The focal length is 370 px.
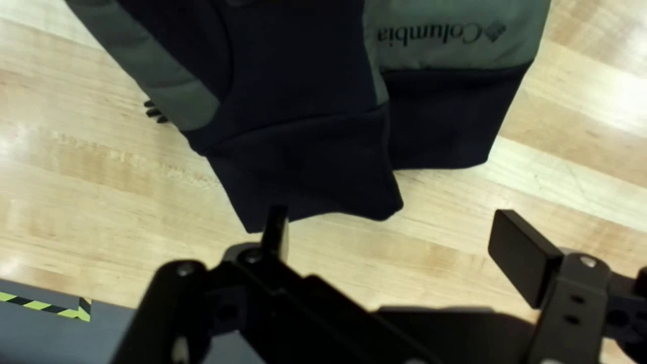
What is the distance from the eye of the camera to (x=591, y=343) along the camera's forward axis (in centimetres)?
7.5

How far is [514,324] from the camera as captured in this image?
0.297 ft

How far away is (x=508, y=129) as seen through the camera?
0.711ft

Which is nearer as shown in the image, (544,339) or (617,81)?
(544,339)

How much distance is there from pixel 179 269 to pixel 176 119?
94 millimetres

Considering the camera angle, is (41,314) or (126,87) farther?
(41,314)

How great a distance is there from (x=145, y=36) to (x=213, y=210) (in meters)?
0.12

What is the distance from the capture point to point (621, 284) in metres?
0.11

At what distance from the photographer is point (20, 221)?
0.778 feet

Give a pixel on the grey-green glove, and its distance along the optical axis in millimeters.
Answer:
[455,45], 159 millimeters

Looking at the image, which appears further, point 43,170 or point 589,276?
point 43,170

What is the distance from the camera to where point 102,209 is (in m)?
0.23

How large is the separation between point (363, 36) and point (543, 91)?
125 millimetres

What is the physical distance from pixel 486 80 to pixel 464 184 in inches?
3.16

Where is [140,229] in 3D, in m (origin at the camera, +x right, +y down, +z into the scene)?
(-0.120, 0.031, 0.242)

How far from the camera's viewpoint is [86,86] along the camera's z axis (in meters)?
0.20

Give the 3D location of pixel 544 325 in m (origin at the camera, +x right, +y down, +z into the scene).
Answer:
(0.047, 0.031, 0.079)

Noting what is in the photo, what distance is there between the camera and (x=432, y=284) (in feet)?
0.90
